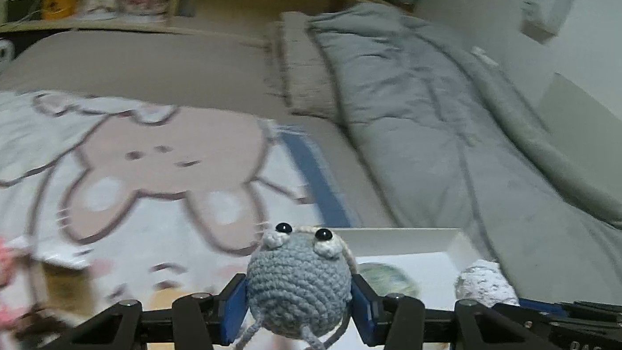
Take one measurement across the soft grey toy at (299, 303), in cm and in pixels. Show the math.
Real span: about 4.2 cm
Edges: (247, 294), (349, 312)
Span in the image = sqrt((349 - 247)^2 + (312 - 294)^2) = 104 px
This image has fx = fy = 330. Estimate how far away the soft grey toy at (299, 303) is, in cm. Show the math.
Depth = focal length * real span / span in the image = 330 * 4.2 / 104 = 13.3 cm
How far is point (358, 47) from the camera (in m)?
0.750
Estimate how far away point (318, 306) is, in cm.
12.0
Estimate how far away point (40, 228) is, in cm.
30.3
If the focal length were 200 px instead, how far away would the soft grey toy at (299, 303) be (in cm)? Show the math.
Depth = focal length * real span / span in the image = 200 * 4.2 / 104 = 8.1 cm
